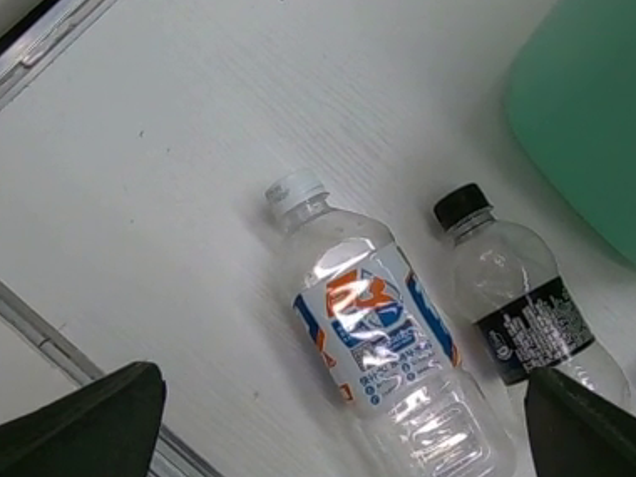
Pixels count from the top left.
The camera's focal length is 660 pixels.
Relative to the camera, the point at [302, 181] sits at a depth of 13.7 in.
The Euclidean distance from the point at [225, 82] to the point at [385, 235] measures 5.5 in.
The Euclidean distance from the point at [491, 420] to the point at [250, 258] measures 6.4 in.
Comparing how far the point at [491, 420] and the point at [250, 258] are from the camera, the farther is the point at [250, 258].
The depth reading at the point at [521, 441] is 15.0 in.
